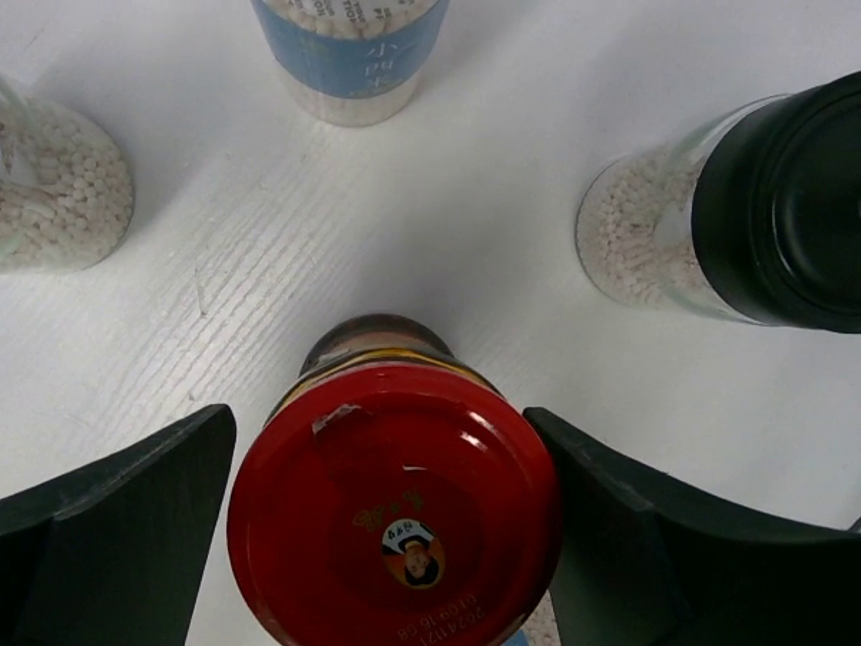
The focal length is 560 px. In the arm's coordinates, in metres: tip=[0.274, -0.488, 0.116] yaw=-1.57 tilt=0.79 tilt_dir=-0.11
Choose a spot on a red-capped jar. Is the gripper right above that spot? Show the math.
Red-capped jar: at (394, 514)
Spot straight below the gripper: (376, 416)
Error right in the image ≈ 0.000 m
Error up in the image ≈ -0.009 m
Image right, in the arm's axes = (cos(yaw), sin(yaw)) = (cos(-1.57), sin(-1.57)) = (0.001, -1.000)
Image up, in the arm's axes = (-sin(yaw), cos(yaw)) = (1.000, 0.001)
Move = error right × image right + error up × image up = 0.000 × (0.001, -1.000) + (-0.009) × (1.000, 0.001) = (-0.009, 0.000) m
New position = tip + move = (0.274, -0.488) + (-0.009, 0.000) = (0.265, -0.488) m
Distance to move = √((-0.009)² + 0.000²) = 0.009 m
Lined up (within 0.02 m)? 0.009 < 0.02, so yes
